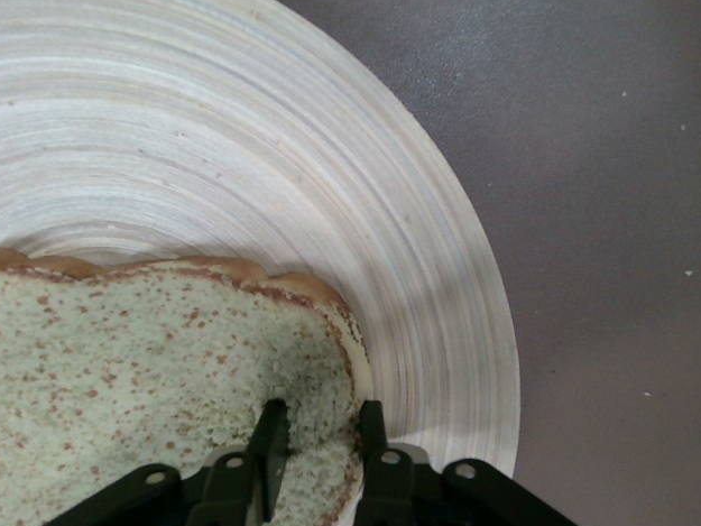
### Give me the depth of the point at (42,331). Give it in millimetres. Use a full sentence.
The photo places the point at (42,331) at a depth of 150 mm.

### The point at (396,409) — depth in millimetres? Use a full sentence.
Relative to the camera, the point at (396,409) sits at a depth of 157 mm.

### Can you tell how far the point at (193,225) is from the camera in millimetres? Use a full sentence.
The photo places the point at (193,225) at a depth of 155 mm.

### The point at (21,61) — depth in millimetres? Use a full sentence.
Looking through the camera, the point at (21,61) is about 135 mm away.

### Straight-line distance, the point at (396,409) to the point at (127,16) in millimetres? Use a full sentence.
Taking depth into account, the point at (396,409) and the point at (127,16) are 154 mm apart.

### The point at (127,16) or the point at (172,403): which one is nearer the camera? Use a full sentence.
Between the point at (172,403) and the point at (127,16), the nearer to the camera turns out to be the point at (127,16).

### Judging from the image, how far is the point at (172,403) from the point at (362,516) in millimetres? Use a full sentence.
Measured point to point, the point at (172,403) and the point at (362,516) are 97 mm apart.

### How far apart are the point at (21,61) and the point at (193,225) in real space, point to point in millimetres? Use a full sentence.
The direct distance between the point at (21,61) and the point at (193,225) works out to 71 mm.

